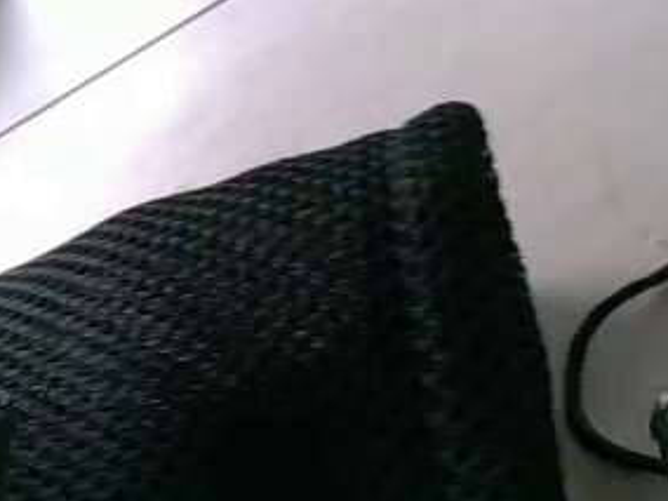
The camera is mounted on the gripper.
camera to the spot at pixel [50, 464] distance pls 5.1 inches
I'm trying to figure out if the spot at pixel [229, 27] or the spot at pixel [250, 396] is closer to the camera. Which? The spot at pixel [250, 396]
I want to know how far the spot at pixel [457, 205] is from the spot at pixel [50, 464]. 2.7 inches
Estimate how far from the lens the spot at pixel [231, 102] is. 9.7 inches
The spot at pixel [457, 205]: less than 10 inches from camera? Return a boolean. True
